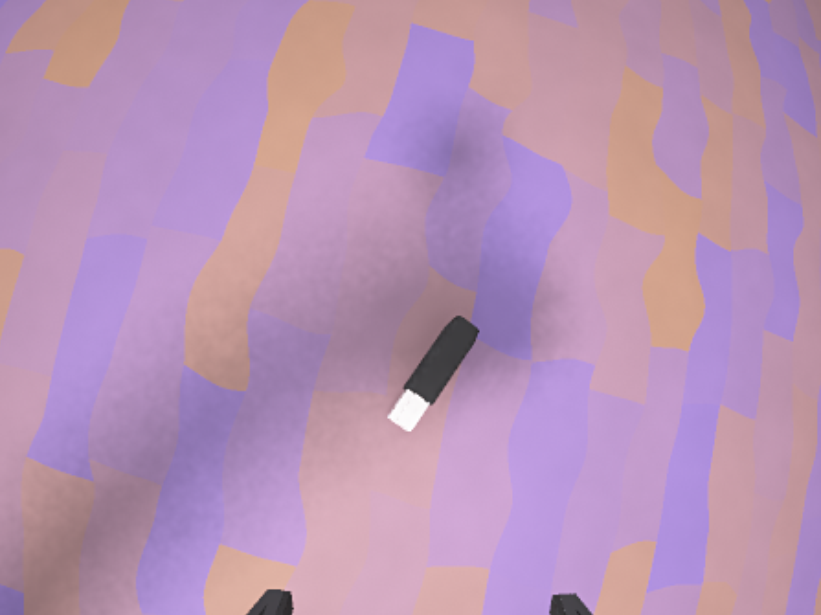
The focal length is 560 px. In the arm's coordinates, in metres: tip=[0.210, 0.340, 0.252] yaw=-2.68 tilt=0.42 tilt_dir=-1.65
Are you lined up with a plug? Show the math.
Plug: pixel (434, 371)
Going straight down, the gripper lands at: (345, 498)
Offset right in the picture ≈ 0.036 m
Offset up in the picture ≈ 0.057 m
Picture right, in the arm's axes = (cos(yaw), sin(yaw)) = (cos(-2.68), sin(-2.68)) = (-0.895, -0.445)
Picture up, in the arm's axes = (-sin(yaw), cos(yaw)) = (0.445, -0.895)
Move = offset right · picture right + offset up · picture up = 0.036 · (-0.895, -0.445) + 0.057 · (0.445, -0.895) = (-0.007, -0.067) m
New position = tip + move = (0.210, 0.340) + (-0.007, -0.067) = (0.203, 0.273) m
Length of the move = √((-0.007)² + (-0.067)²) = 0.067 m
Lined up (within 0.02 m)? 0.067 ≥ 0.02, so no
